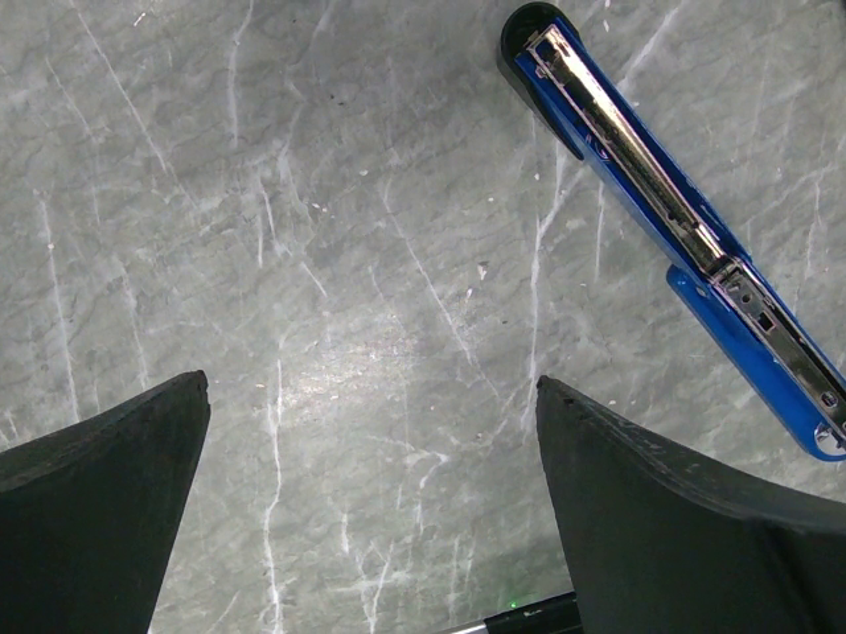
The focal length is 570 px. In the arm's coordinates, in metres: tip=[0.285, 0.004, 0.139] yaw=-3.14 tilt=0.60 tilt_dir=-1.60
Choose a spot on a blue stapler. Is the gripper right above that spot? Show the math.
Blue stapler: pixel (555, 75)
Where the gripper would land: (376, 278)
Gap right in the picture ≈ 0.070 m
Gap up in the picture ≈ 0.089 m
Picture right, in the arm's axes = (cos(yaw), sin(yaw)) = (cos(-3.14), sin(-3.14)) = (-1.000, -0.002)
Picture up, in the arm's axes = (-sin(yaw), cos(yaw)) = (0.002, -1.000)
Move = gap right * picture right + gap up * picture up = 0.070 * (-1.000, -0.002) + 0.089 * (0.002, -1.000) = (-0.070, -0.089) m
New position = tip + move = (0.285, 0.004) + (-0.070, -0.089) = (0.215, -0.085) m
Length of the move = sqrt((-0.070)^2 + (-0.089)^2) = 0.113 m
Lined up (within 0.02 m)? 0.113 >= 0.02, so no
